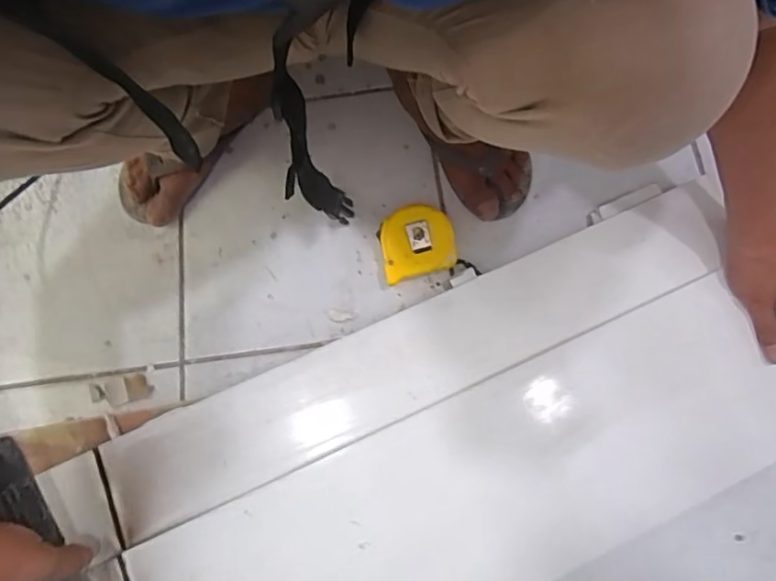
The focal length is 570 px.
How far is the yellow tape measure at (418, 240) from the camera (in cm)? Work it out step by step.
Edges: (380, 250), (453, 231)
True size ≈ 8.1 cm
Size in pixels = √((453 − 380)² + (250 − 231)²) = 75 px
Distance from the camera = focal length × true size / size in pixels = 570 × 8.1 / 75 = 61.6 cm
